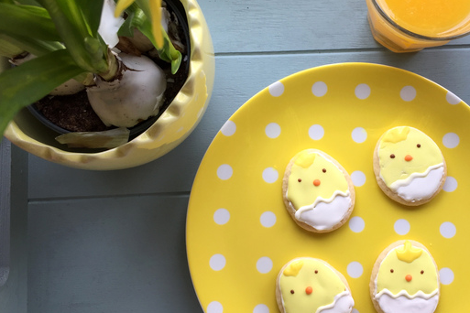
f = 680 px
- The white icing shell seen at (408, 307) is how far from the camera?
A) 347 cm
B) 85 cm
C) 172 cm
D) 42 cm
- D) 42 cm
